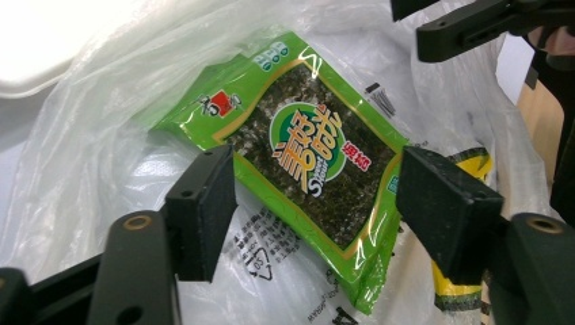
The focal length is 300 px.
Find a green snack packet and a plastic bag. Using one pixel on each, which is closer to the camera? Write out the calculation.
Green snack packet: at (270, 103), depth: about 16.7 cm
Plastic bag: at (101, 168), depth: about 14.0 cm
Compare the depths: 14.0 < 16.7
Closer: plastic bag
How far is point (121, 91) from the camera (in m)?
0.155
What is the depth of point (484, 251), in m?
0.075
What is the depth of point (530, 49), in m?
0.395
